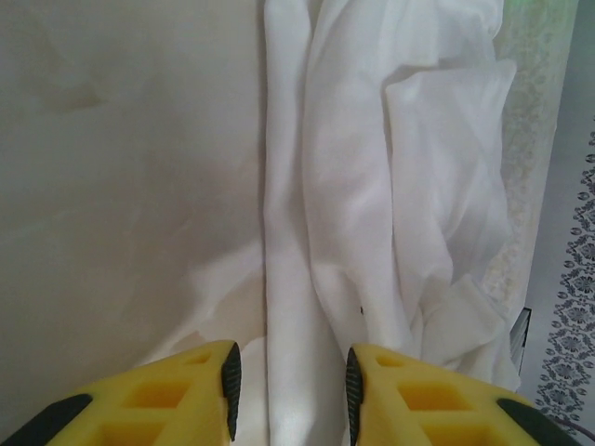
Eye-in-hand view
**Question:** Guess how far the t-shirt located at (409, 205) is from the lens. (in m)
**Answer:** approx. 0.152 m

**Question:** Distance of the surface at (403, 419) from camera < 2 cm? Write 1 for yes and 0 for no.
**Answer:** 0

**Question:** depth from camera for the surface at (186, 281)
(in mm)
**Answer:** approx. 101 mm

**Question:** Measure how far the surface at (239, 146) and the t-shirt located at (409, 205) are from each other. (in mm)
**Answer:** approx. 80 mm

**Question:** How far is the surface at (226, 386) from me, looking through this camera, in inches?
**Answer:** approx. 3.1 in

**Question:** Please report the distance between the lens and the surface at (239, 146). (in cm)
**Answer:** approx. 10.5 cm

